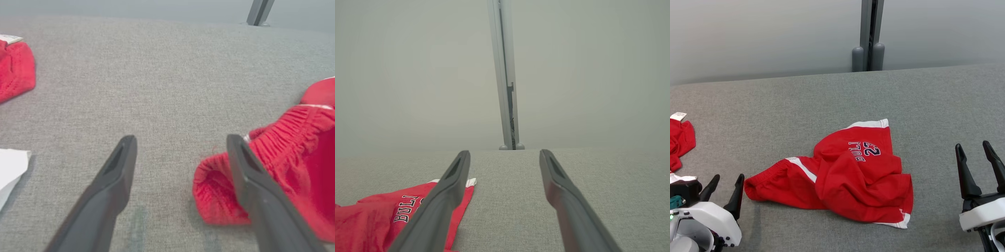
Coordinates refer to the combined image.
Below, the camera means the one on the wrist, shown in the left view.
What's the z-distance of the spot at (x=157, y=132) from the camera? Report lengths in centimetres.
roughly 20.2cm
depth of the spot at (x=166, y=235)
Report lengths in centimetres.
roughly 15.3cm
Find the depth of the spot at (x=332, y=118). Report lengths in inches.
roughly 5.0in
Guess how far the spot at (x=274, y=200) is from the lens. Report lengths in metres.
roughly 0.068m
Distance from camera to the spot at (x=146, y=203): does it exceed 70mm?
yes
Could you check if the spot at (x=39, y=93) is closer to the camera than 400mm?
yes
